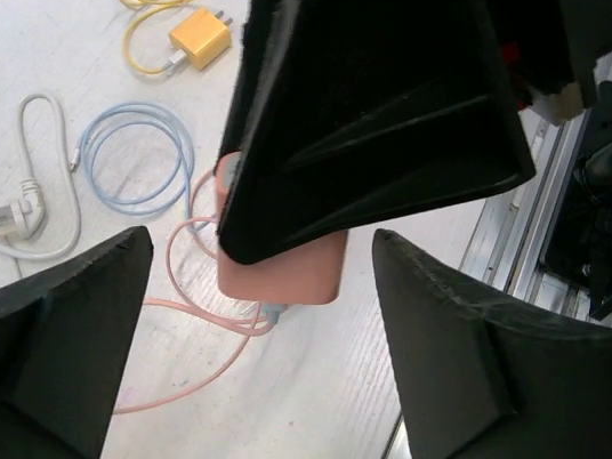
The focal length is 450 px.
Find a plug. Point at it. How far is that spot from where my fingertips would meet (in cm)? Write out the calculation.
Where the fingertips would meet: pixel (259, 239), depth ≈ 14.9 cm
Plug: pixel (201, 37), depth ≈ 41.2 cm
Forward = object depth − fingertip depth = 41.2 − 14.9 = 26.3 cm
Right of the fingertips ≈ -6.3 cm
Down from the fingertips ≈ -15.7 cm
Total distance = √(forward² + right² + down²) = √(26.3² + (-6.3)² + (-15.7)²) = 31.3 cm
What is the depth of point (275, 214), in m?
0.119
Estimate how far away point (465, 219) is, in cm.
38.6
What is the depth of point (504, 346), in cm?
6.5
